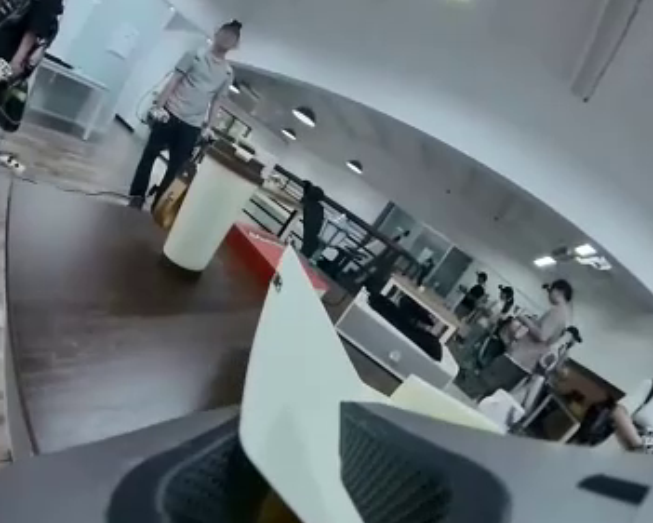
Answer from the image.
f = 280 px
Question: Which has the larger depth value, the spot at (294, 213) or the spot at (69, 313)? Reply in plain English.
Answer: Between the spot at (294, 213) and the spot at (69, 313), the more distant from the lens is the spot at (294, 213).

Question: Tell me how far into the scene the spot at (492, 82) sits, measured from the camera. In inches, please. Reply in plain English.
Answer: The camera depth at the spot at (492, 82) is 94.3 inches.

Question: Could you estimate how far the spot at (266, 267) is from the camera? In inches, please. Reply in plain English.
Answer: From the lens, the spot at (266, 267) is about 21.0 inches away.

